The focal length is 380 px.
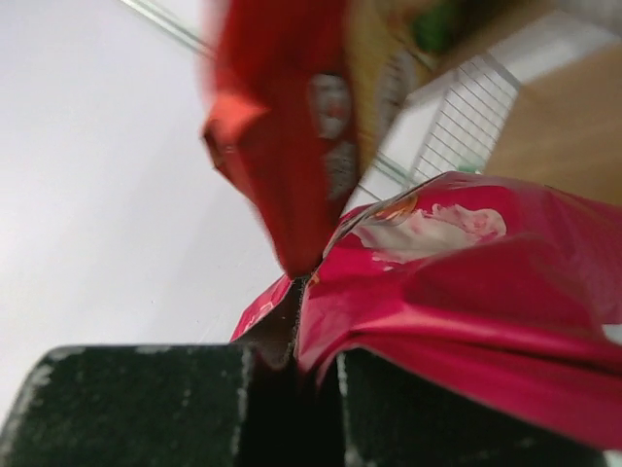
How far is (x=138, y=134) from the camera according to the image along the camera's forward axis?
74.9cm

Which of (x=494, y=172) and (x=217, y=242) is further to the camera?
(x=217, y=242)

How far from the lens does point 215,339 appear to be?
2.573 feet

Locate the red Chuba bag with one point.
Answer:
(282,146)

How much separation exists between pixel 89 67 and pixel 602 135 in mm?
826

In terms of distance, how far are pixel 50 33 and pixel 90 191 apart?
0.305 m

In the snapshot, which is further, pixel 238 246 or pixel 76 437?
pixel 238 246

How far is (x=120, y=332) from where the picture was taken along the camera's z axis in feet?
2.368

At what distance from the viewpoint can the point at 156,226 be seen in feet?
2.472

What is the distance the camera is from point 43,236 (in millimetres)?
691

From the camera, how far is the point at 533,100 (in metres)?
0.348

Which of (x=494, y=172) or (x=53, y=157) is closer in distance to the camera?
(x=494, y=172)

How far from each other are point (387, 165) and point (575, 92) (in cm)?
63.7

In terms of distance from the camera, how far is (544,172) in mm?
292

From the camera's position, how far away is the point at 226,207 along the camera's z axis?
80.3 cm

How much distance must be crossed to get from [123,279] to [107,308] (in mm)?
62

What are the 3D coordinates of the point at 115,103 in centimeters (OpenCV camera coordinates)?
(-38.6, -25.3, 73.9)

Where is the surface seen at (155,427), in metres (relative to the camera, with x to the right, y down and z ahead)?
(-0.014, 0.017, 0.033)
